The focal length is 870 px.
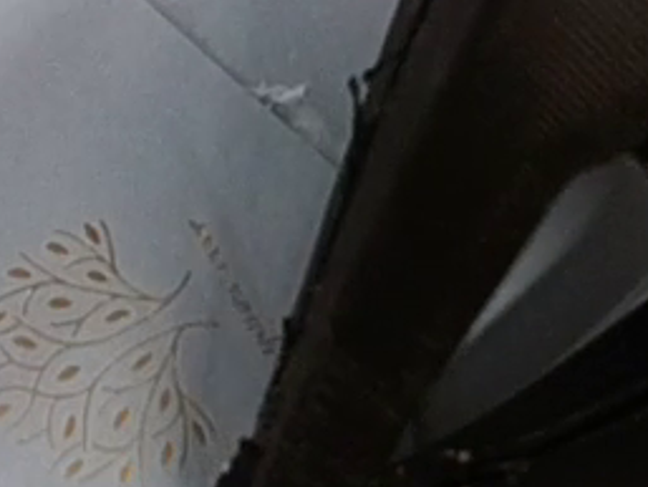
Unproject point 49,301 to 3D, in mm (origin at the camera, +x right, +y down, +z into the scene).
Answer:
(-33, 7, 100)

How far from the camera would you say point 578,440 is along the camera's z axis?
0.079m

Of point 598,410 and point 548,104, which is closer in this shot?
point 548,104

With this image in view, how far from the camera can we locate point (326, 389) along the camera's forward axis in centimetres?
6.8

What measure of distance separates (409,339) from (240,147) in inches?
2.10

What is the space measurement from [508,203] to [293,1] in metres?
0.073

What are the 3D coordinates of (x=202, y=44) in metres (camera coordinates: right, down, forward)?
(-0.016, -0.026, 0.113)

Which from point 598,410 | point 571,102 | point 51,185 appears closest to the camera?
point 571,102

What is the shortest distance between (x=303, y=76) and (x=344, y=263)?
0.184ft

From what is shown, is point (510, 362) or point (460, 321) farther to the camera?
point (510, 362)

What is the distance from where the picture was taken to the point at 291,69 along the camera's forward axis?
11.4cm

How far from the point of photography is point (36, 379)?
0.097 m

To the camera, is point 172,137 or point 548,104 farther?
point 172,137

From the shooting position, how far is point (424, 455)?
0.089 meters

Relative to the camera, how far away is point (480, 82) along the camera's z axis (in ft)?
0.162

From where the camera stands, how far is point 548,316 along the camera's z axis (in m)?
0.110

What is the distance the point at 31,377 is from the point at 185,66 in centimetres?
4.4

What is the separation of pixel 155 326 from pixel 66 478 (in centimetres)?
2.1

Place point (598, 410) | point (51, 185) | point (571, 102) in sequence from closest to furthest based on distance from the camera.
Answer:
1. point (571, 102)
2. point (598, 410)
3. point (51, 185)

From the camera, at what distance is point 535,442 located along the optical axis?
83 millimetres

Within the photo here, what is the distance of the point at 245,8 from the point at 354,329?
6.6 cm

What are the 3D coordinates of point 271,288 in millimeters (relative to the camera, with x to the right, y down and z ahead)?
(-6, 5, 105)

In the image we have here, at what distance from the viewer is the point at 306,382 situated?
6.9 centimetres
